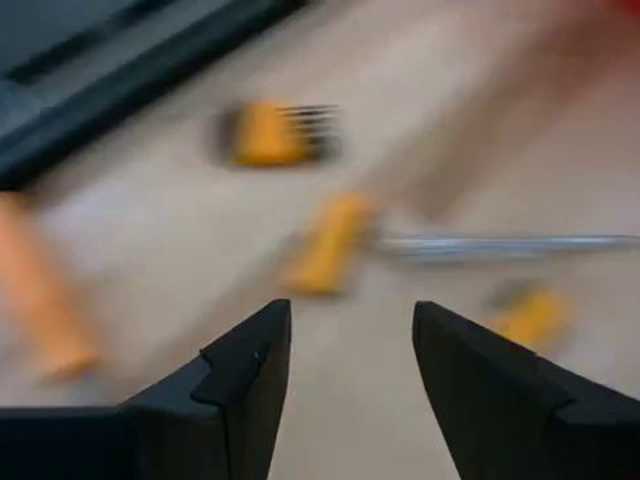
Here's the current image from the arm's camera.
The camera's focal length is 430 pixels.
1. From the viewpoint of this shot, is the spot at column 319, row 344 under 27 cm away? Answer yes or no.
Yes
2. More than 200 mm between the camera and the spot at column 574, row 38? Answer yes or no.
Yes
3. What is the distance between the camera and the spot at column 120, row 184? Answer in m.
Estimated at 0.209 m.
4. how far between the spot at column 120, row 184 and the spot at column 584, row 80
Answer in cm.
Straight line: 26.6 cm.
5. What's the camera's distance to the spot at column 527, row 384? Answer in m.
Roughly 0.063 m from the viewpoint.
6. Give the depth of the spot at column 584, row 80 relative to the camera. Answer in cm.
25.3 cm.
